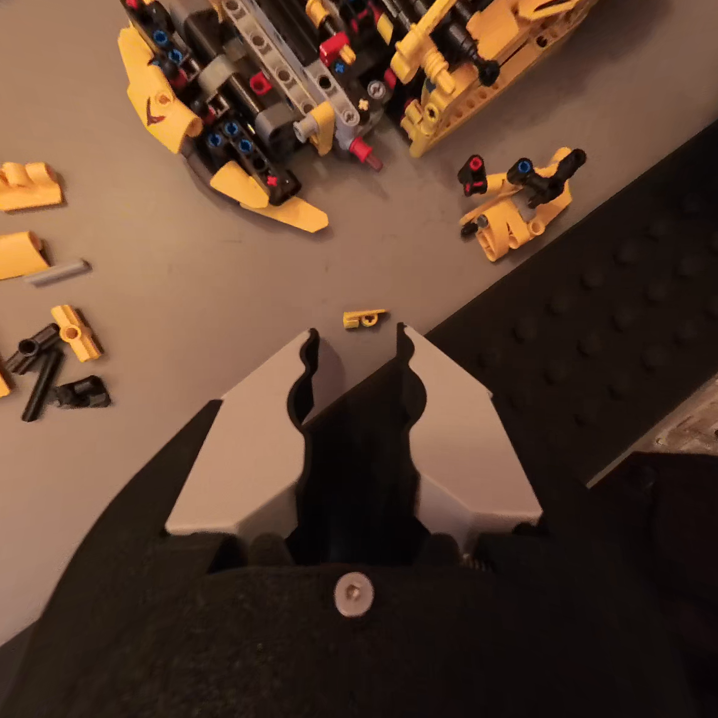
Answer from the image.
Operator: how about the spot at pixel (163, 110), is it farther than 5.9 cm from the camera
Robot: Yes.
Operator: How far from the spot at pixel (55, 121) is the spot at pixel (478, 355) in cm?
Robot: 20.8 cm.
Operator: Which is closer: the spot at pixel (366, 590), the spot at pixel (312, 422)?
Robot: The spot at pixel (366, 590).
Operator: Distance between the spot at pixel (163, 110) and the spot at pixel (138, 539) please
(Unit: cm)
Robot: 14.0 cm.
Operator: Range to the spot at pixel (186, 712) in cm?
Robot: 3.9 cm.
